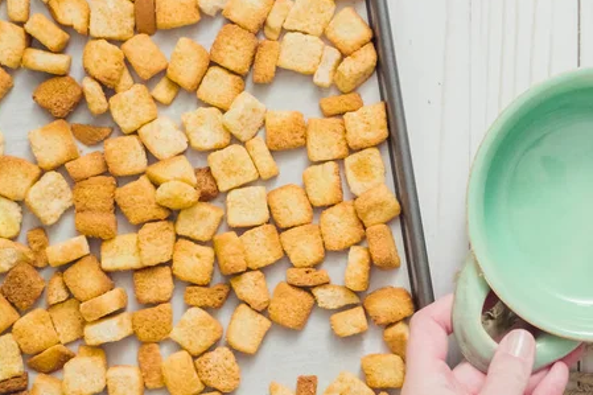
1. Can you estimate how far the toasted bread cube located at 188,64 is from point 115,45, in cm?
4
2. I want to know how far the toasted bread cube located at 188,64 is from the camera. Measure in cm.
58
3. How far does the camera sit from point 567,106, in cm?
56
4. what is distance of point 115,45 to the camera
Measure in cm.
59
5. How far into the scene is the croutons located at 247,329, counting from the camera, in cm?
58
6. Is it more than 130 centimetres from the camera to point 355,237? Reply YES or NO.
NO
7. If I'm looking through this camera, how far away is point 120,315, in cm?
59
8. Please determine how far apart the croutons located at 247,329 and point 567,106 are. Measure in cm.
17
